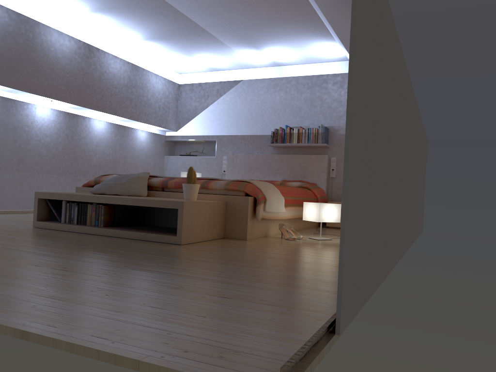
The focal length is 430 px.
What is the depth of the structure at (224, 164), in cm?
703.2
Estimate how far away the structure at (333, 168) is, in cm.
628.4
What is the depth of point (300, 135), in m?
6.32
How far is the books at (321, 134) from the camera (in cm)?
626.4
